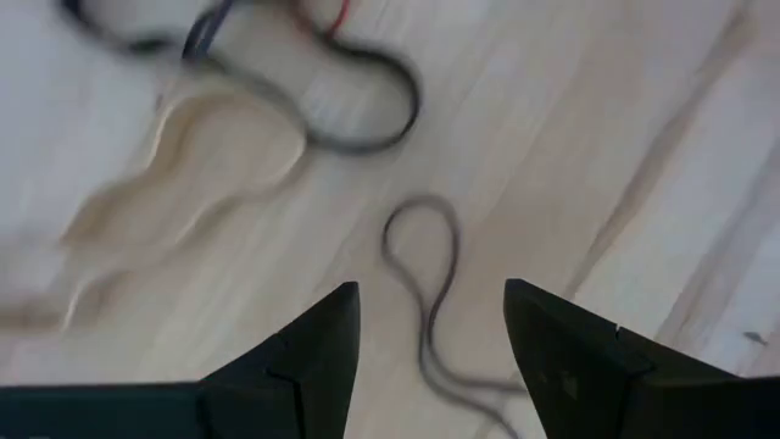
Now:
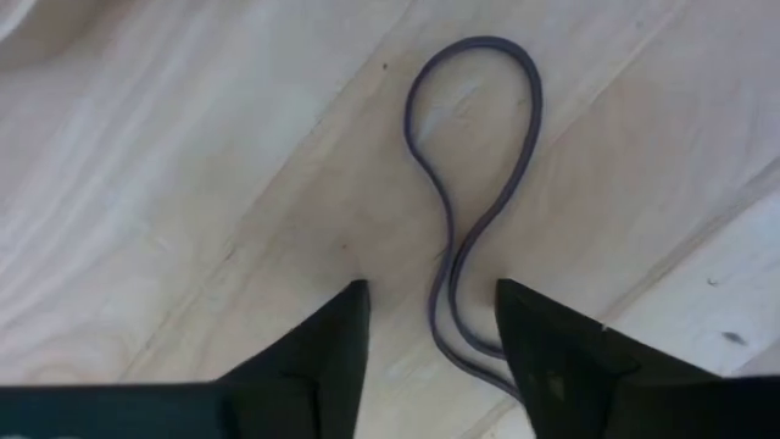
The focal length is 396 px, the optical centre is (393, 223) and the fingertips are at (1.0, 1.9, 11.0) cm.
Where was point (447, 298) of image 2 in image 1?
[429, 350]
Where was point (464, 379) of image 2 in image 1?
[447, 410]
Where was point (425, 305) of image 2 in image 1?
[417, 357]
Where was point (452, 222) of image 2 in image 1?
[422, 301]
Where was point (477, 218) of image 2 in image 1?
[435, 297]
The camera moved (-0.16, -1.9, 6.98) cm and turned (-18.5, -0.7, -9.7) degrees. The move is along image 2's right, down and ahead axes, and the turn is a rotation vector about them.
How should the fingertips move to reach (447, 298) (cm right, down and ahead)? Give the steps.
In image 1: (429, 350)
Lens distortion: small
Corrected for the turn = (429, 350) rotated by (18.5, 0.7, 9.7) degrees = (422, 223)
Disparity in y = 223 - 298 = -75 px
Pixels from centre = 223 - 223 = 0 px
Depth = (focal length * move down - pixels from centre * move ahead) / disparity = (396 * (-1.9) - 0 * 6.98) / (-75) = (-752.4 - 0) / (-75) = -752.4 / (-75) = 10.0 cm
Right of the camera = (x - centre x) * depth / focal length = (447 - 393) * 10.0 / 396 = 1.4 cm
Down from the camera = (y - centre y) * depth / focal length = (298 - 223) * 10.0 / 396 = 1.9 cm
From the fingertips = (right, down, depth) - fingertips = (1.4, 1.9, 10.0) - (1.0, 1.9, 11.0) = (0.4, 0.0, -1.0) cm
Between the fingers? yes
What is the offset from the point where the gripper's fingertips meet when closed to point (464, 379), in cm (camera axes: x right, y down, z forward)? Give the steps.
In image 1: (447, 410)
Lens distortion: small
Corrected for the turn = (447, 410) rotated by (18.5, 0.7, 9.7) degrees = (428, 277)
Disparity in y = 277 - 379 = -102 px
Pixels from centre = 277 - 223 = 54 px
Depth = (focal length * move down - pixels from centre * move ahead) / disparity = (396 * (-1.9) - 54 * 6.98) / (-102) = (-752.4 - 376.92) / (-102) = -1129.32 / (-102) = 11.1 cm
Right of the camera = (x - centre x) * depth / focal length = (464 - 393) * 11.1 / 396 = 2.0 cm
Down from the camera = (y - centre y) * depth / focal length = (379 - 223) * 11.1 / 396 = 4.4 cm
From the fingertips = (right, down, depth) - fingertips = (2.0, 4.4, 11.1) - (1.0, 1.9, 11.0) = (1.0, 2.5, 0.1) cm
Between the fingers? no
